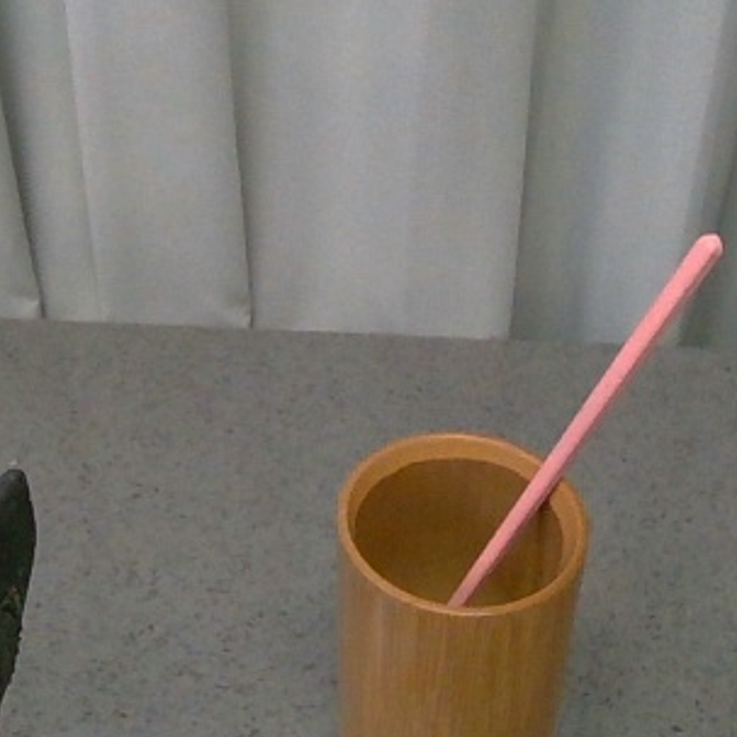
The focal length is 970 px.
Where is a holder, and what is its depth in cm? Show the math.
Position in the image: (458, 694)
Edge pixels: (341, 642), (567, 642)
Size in pixels = 567 - 341 = 226 px
Physical size ≈ 7.3 cm
Depth = focal length × physical size / size in pixels = 970 × 7.3 / 226 = 31.3 cm
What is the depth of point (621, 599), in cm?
44.7
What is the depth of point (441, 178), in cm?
57.7
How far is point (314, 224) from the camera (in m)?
0.618
